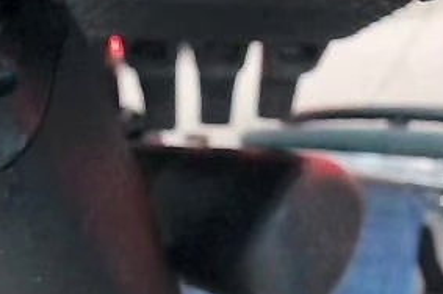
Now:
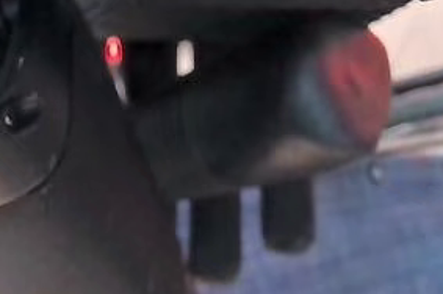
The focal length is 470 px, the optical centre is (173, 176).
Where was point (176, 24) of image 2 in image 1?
on the gripper
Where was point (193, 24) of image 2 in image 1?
on the gripper
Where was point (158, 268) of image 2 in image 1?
on the gripper
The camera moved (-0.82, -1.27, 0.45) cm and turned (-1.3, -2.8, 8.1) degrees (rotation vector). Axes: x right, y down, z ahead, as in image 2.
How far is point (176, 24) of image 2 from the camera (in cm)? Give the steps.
Match in image 1: it moves with the camera, so can't triangulate
Depth: about 9.1 cm
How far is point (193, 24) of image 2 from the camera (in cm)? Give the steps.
Match in image 1: it moves with the camera, so can't triangulate
Depth: about 9.0 cm
